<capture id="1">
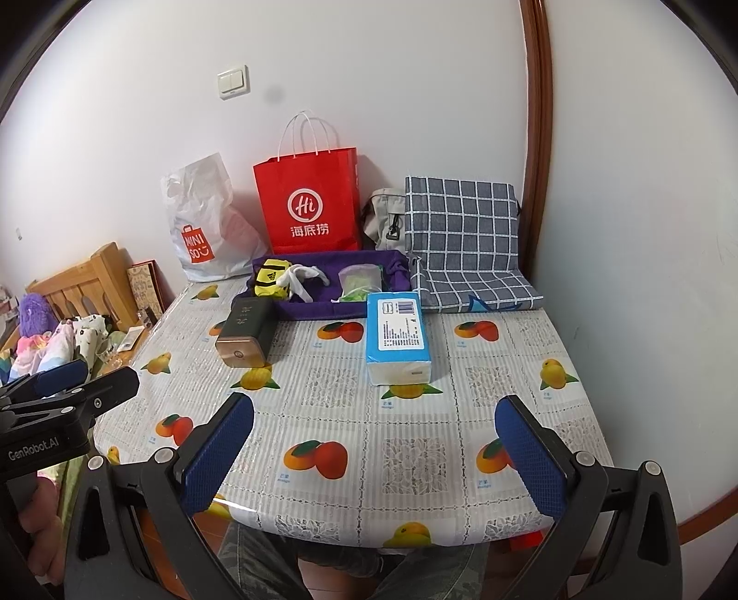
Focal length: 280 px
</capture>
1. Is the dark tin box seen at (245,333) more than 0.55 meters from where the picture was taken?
No
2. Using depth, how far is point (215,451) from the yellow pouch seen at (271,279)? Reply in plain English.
Roughly 0.516 meters in a straight line.
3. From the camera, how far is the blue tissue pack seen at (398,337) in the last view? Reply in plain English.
The depth is 0.409 meters.
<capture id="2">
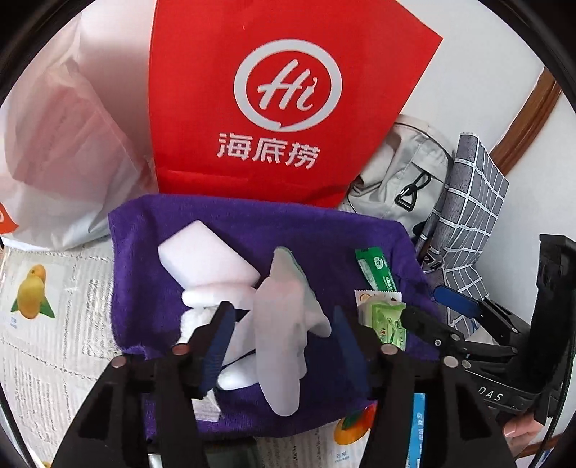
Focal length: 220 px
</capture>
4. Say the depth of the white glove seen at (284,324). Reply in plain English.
About 0.121 meters from the camera.
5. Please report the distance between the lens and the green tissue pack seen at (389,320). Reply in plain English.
0.200 meters or so.
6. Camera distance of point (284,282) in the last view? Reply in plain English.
Its depth is about 0.144 meters.
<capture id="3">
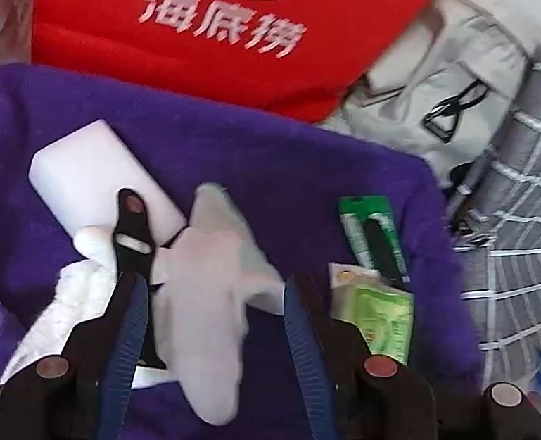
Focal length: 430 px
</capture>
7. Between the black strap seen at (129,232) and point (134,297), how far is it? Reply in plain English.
Estimated: 0.105 meters.
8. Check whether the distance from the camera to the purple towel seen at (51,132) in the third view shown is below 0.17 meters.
No
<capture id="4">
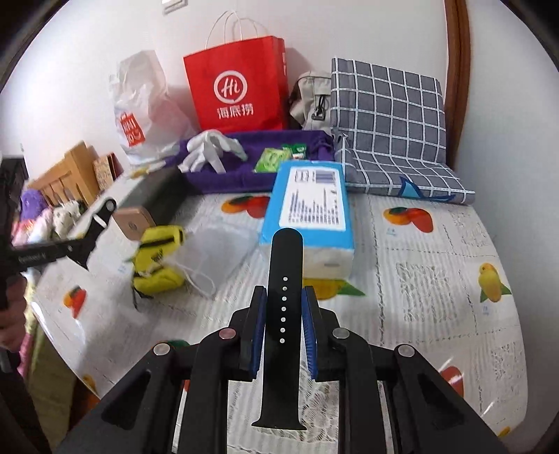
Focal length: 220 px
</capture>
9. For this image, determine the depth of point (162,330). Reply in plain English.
0.193 meters, roughly.
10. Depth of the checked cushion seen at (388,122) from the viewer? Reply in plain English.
Somewhere near 0.358 meters.
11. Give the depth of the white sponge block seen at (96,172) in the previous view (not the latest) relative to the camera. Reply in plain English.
Estimated at 0.213 meters.
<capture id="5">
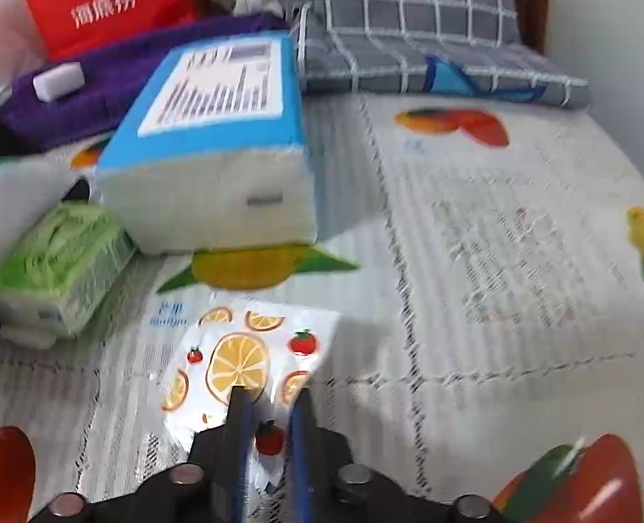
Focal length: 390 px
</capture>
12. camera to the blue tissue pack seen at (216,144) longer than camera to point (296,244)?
No
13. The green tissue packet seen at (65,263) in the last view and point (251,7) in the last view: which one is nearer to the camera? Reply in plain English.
The green tissue packet seen at (65,263) in the last view, by the look of it.
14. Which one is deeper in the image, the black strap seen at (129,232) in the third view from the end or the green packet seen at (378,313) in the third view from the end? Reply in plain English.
The green packet is further.
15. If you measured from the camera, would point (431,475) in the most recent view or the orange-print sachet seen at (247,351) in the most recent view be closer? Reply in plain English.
Point (431,475) in the most recent view, it seems.
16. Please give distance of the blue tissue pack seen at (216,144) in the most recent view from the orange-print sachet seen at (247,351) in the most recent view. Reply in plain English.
It's about 0.079 meters.
